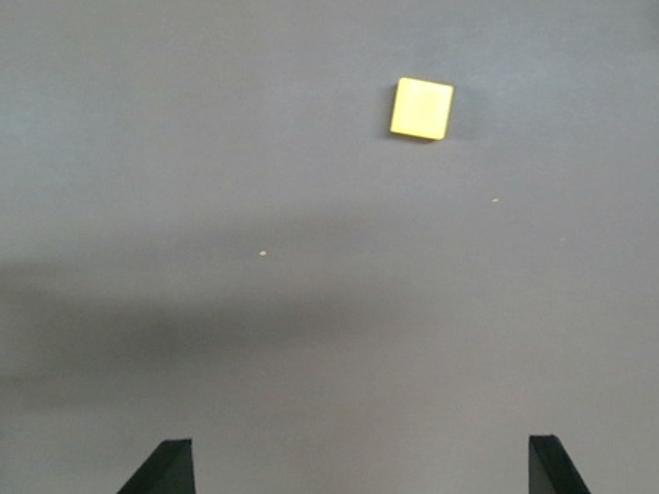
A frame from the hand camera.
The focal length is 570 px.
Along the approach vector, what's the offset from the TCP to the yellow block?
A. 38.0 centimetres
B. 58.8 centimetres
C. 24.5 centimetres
A. 38.0 centimetres

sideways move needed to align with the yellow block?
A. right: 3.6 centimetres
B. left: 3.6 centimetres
A. right: 3.6 centimetres

